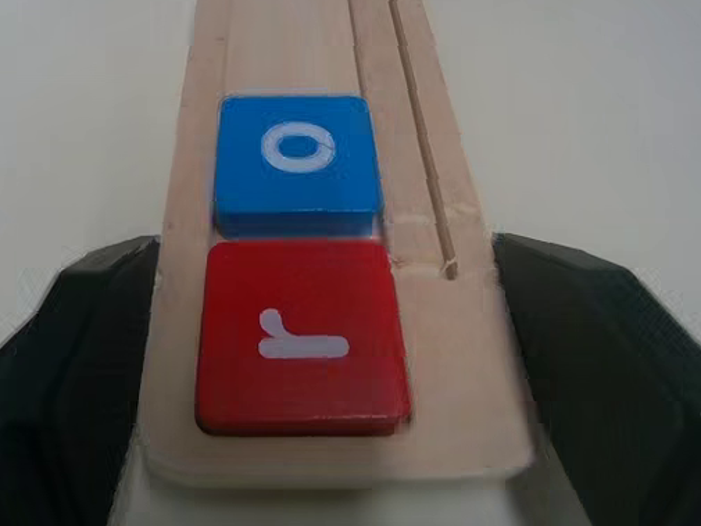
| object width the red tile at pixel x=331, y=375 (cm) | 3 |
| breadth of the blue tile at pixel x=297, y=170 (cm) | 3 |
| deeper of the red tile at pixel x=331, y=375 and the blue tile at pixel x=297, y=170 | blue tile |
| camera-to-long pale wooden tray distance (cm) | 15 |
